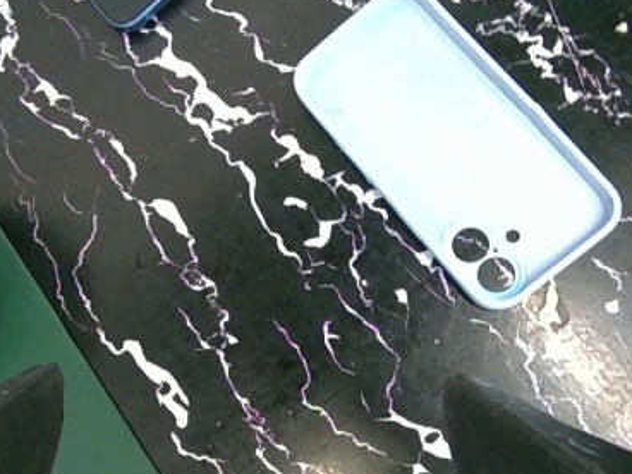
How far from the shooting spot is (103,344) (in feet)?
1.087

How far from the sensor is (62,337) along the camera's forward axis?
13.10 inches

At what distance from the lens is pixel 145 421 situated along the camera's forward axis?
0.321 m

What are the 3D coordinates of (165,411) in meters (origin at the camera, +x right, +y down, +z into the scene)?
(-0.074, 0.086, 0.321)

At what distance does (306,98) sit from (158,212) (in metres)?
0.093

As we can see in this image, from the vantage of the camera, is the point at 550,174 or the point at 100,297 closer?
the point at 550,174

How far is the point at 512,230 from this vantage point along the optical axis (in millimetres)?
311

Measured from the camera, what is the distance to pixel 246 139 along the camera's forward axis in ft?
1.111

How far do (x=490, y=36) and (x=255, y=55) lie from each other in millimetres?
113

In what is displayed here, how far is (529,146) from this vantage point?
31.5 centimetres

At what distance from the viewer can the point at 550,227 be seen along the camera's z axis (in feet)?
1.010

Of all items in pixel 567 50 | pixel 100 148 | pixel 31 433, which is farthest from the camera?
pixel 100 148

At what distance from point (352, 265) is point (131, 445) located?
0.141 meters

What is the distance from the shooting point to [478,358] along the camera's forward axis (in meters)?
0.305

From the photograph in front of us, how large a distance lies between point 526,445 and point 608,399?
0.215 metres

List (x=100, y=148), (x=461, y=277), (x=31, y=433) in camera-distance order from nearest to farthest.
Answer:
(x=31, y=433), (x=461, y=277), (x=100, y=148)

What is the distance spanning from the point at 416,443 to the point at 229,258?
0.125 m

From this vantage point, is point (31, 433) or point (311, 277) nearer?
point (31, 433)

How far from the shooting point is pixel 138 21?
13.72 inches

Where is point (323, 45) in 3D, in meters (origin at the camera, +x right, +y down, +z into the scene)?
(0.003, -0.090, 0.328)

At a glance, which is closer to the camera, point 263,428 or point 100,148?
point 263,428

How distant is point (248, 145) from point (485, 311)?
13.9cm

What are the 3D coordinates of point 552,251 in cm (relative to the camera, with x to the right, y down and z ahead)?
(10.4, 0.7, 30.6)
